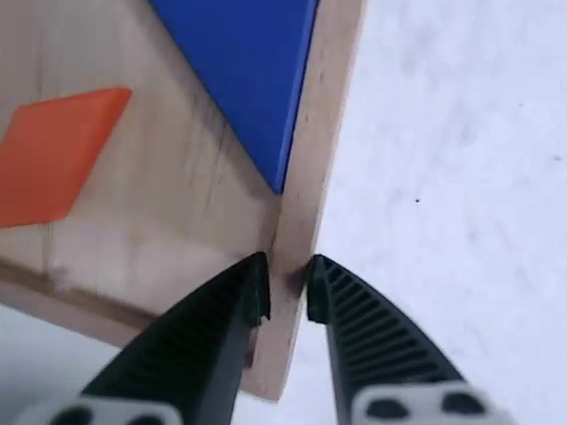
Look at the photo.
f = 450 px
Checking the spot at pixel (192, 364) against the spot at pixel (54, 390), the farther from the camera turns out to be the spot at pixel (54, 390).
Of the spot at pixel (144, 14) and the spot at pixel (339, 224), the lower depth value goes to the spot at pixel (144, 14).
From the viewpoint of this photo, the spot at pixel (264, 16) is 12.8 centimeters away.
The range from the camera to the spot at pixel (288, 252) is 14.4 centimeters.
